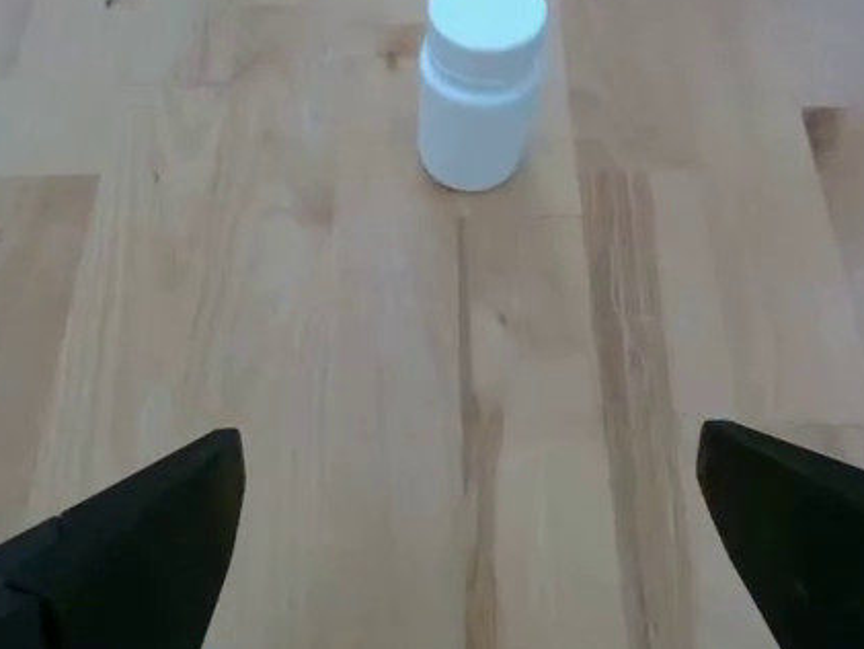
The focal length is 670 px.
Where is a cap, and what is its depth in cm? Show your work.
Position in the image: (485, 3)
Edges: (429, 25), (544, 25)
Size in pixels = 544 - 429 = 115 px
Physical size ≈ 3.4 cm
Distance from the camera = focal length × physical size / size in pixels = 670 × 3.4 / 115 = 19.8 cm
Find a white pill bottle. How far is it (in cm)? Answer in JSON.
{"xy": [485, 54], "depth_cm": 19.3}
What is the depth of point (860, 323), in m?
0.23
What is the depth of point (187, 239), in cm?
24.8
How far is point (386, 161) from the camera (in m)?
0.26
